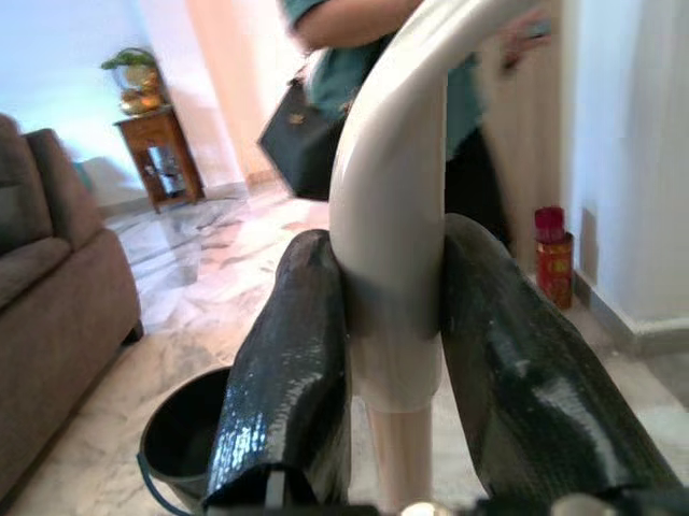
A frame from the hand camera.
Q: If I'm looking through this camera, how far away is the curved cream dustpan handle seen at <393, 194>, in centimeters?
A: The depth of the curved cream dustpan handle seen at <393, 194> is 7.1cm.
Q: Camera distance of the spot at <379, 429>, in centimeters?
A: The spot at <379, 429> has a depth from the camera of 11.5cm.
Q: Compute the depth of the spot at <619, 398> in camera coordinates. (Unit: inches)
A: The spot at <619, 398> has a depth from the camera of 3.3in.
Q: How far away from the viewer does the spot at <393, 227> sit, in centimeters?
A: Relative to the camera, the spot at <393, 227> sits at a depth of 7.4cm.
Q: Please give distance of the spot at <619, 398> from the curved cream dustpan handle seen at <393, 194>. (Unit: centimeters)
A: The vector from the spot at <619, 398> to the curved cream dustpan handle seen at <393, 194> has a length of 6.1cm.
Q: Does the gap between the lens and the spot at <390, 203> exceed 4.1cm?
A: Yes.
